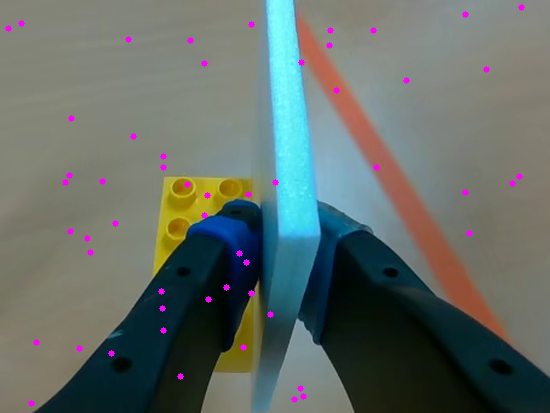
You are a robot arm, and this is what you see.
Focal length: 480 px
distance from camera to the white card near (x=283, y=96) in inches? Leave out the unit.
3.6
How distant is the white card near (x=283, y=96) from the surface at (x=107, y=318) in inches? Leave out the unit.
8.1
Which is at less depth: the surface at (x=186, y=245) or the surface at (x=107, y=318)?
surface at (x=186, y=245)
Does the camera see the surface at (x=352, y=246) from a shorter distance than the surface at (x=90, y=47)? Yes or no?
Yes
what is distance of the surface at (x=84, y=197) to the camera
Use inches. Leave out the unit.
11.4
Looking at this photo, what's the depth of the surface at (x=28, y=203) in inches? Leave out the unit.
11.2
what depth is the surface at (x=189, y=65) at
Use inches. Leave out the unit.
14.2
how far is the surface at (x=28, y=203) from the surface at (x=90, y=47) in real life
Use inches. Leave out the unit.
5.6
